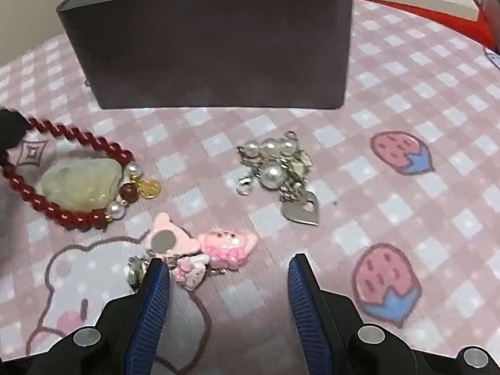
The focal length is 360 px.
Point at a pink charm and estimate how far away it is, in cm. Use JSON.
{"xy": [226, 248], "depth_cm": 13.5}
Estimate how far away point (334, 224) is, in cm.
13.9
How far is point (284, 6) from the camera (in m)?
0.14
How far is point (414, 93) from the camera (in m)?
0.18
